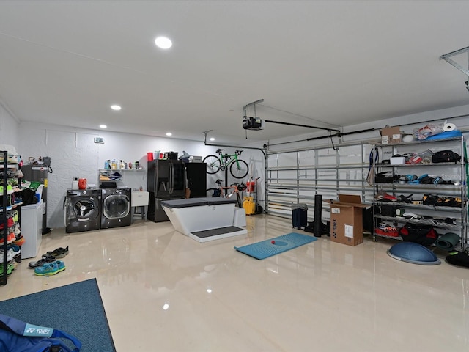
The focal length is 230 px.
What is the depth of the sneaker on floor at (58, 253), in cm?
385.4
